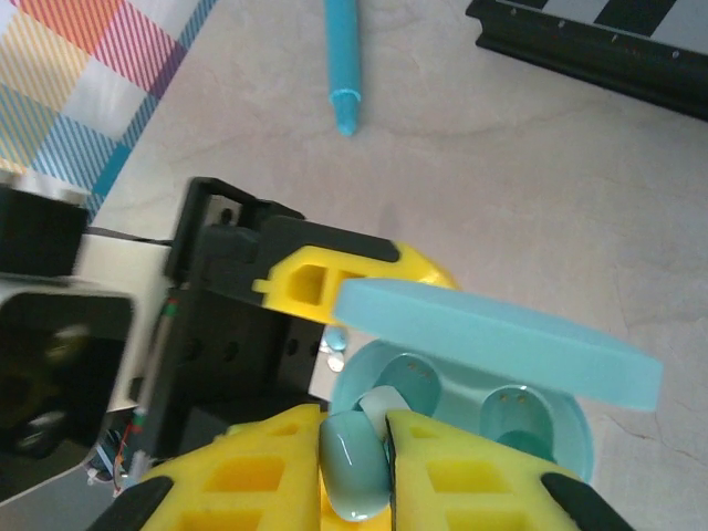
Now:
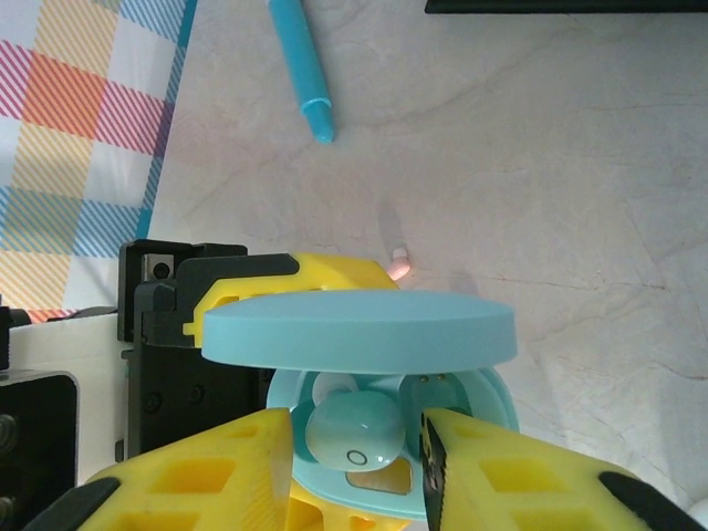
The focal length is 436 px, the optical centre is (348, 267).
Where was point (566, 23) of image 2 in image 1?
[602, 97]
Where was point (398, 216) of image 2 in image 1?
[400, 224]
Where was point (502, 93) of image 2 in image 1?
[529, 140]
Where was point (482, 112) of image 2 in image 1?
[506, 151]
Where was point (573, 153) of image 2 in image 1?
[580, 212]
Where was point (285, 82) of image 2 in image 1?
[317, 64]
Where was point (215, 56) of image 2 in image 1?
[247, 16]
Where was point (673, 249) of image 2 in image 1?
[645, 319]
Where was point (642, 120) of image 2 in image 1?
[646, 200]
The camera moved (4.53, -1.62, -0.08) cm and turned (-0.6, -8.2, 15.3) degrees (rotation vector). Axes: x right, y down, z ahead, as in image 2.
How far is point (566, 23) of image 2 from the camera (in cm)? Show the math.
Same point in image 1: (602, 97)
Lens distortion: small
Without the rotation = (602, 97) rotated by (0.6, 8.2, -15.3) degrees = (632, 0)
Disparity in x = 632 - 566 = 66 px
Pixels from centre = 632 - 348 = 284 px
Depth = (focal length × move right - pixels from centre × move ahead) / disparity = (436 × 4.53 - 284 × (-0.08)) / 66 = (1975.08 - (-22.72)) / 66 = 1997.8 / 66 = 30.3 cm
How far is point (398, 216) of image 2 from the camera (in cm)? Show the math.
Same point in image 1: (400, 224)
Lens distortion: small
Without the rotation = (400, 224) rotated by (0.6, 8.2, -15.3) degrees = (450, 197)
Disparity in x = 450 - 398 = 52 px
Pixels from centre = 450 - 348 = 102 px
Depth = (focal length × move right - pixels from centre × move ahead) / disparity = (436 × 4.53 - 102 × (-0.08)) / 52 = (1975.08 - (-8.16)) / 52 = 1983.24 / 52 = 38.1 cm
